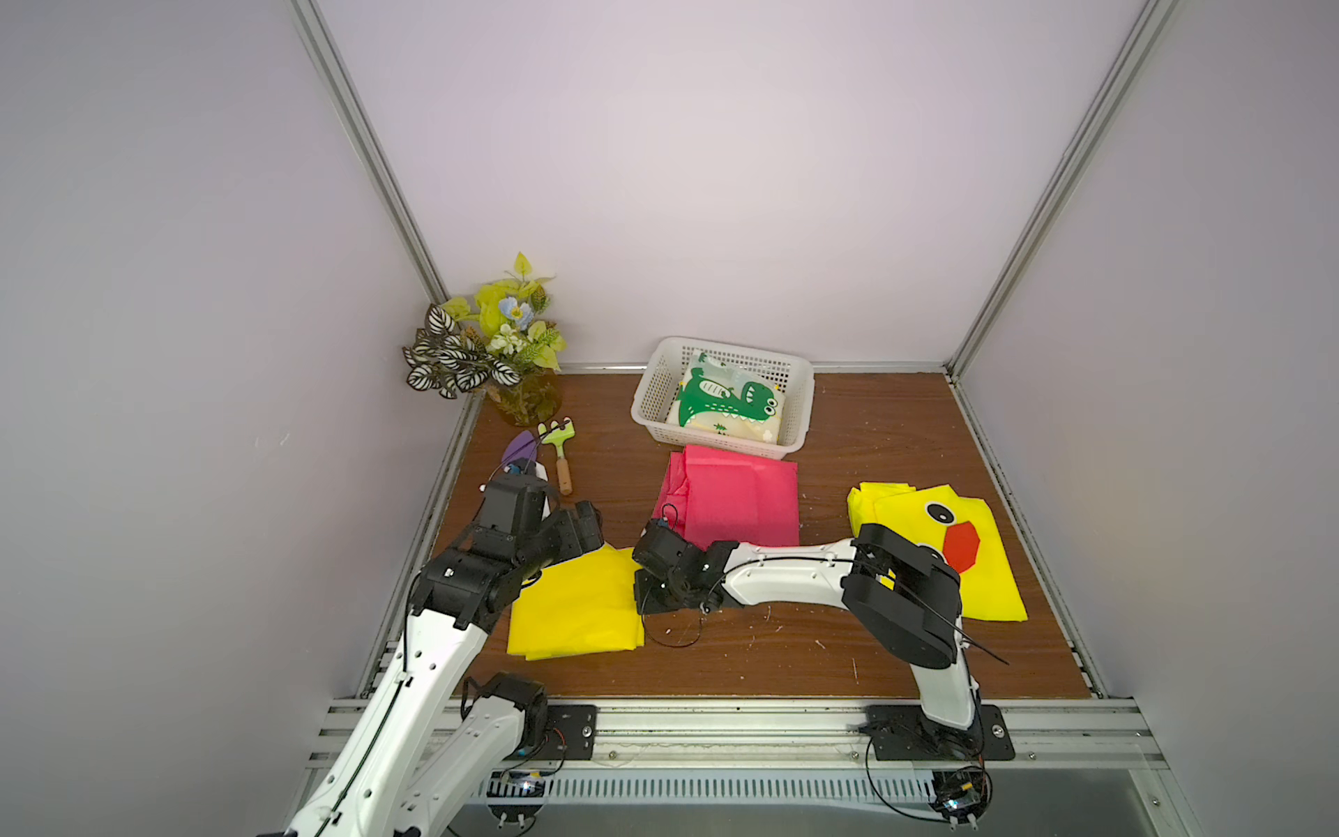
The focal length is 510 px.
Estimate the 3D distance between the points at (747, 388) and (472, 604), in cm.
76.2
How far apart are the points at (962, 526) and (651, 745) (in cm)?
66.6
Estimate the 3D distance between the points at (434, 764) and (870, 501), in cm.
78.8
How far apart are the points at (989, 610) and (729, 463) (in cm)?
50.6
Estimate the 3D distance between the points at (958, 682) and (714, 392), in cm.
67.1
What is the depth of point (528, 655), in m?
0.814
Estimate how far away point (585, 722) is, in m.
0.757
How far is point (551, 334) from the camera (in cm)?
98.6
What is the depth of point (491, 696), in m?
0.647
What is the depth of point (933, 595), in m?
0.506
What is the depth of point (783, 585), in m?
0.564
